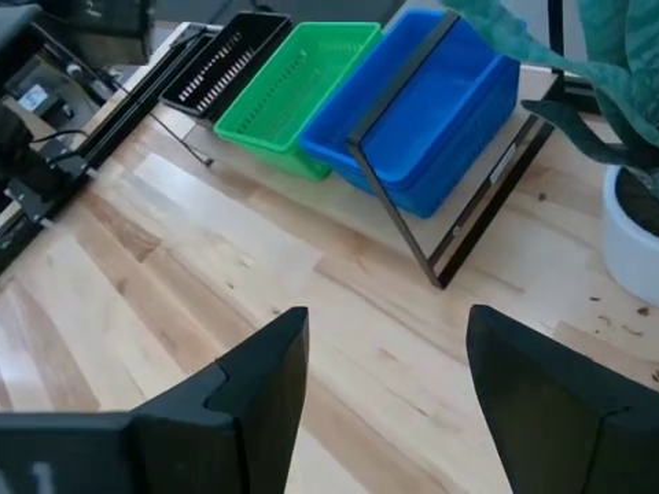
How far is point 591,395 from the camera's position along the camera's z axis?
6.1 centimetres

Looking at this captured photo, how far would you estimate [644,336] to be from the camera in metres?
0.284

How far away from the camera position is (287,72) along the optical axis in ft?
1.560

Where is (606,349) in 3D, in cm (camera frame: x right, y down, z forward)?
(18.7, 6.9, 29.1)

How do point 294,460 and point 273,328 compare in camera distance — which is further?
point 294,460

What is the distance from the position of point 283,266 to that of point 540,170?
0.852 feet

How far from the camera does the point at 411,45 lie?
1.248ft

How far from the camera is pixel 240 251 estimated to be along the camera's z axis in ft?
1.658

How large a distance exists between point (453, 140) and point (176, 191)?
0.450 meters

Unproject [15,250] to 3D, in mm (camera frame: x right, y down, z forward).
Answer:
(-527, 6, 765)

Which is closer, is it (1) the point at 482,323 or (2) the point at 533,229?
(1) the point at 482,323

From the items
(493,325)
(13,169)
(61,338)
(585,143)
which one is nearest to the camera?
(493,325)

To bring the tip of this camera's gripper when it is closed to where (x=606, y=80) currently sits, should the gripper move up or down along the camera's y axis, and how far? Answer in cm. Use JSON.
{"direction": "up", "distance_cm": 9.5}

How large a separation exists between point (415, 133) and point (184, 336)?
31.2cm

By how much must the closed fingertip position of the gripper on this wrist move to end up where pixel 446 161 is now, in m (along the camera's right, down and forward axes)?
(0.069, -0.081, 0.206)

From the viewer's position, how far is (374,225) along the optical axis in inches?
14.50

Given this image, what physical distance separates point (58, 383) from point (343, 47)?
1.650 ft

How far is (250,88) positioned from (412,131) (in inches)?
7.17

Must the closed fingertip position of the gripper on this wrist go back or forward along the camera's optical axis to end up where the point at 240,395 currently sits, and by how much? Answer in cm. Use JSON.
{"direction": "back", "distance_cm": 4.4}

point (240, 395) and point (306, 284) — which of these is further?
point (306, 284)

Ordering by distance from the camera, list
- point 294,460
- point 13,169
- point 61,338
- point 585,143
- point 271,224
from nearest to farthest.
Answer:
point 585,143 → point 294,460 → point 271,224 → point 61,338 → point 13,169

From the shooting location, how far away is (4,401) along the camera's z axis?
1.869 feet

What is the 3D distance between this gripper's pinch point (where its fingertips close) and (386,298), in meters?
0.281

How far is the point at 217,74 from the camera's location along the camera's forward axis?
57.5 centimetres

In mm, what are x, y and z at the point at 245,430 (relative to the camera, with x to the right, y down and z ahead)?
(-11, 25, 61)

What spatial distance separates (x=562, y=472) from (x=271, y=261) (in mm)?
421

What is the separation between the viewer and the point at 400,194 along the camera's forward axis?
0.976 feet
